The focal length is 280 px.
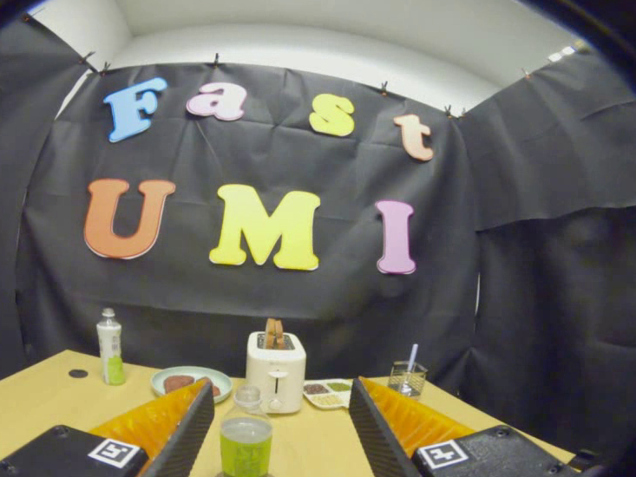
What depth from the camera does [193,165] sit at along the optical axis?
0.826 m

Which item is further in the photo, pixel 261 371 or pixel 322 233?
pixel 322 233

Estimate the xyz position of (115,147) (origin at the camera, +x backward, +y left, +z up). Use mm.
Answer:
(-754, 698, 412)

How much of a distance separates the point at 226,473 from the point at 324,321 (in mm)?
637

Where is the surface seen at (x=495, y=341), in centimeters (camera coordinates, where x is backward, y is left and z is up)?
(-85.9, -71.3, -42.2)

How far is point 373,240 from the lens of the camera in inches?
36.76

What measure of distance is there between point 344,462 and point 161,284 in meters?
0.712

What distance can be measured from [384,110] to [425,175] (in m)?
0.389

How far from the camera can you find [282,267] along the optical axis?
0.839m

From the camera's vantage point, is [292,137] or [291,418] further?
[292,137]

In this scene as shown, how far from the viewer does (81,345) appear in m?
0.583

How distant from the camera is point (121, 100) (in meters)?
0.775

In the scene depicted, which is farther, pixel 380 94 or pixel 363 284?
pixel 380 94

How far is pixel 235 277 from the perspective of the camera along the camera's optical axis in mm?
793

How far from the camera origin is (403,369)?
0.623 meters

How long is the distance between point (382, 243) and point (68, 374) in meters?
1.068

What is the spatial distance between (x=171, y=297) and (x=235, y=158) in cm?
55.4

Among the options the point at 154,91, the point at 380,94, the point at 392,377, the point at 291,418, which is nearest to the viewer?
the point at 291,418

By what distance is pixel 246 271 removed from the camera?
0.807 metres

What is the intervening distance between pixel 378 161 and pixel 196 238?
721mm

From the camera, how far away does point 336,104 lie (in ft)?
3.384

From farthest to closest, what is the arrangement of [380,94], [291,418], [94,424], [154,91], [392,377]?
[380,94], [154,91], [392,377], [291,418], [94,424]

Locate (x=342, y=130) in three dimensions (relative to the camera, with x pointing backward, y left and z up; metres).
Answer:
(-1.009, -0.103, 0.483)
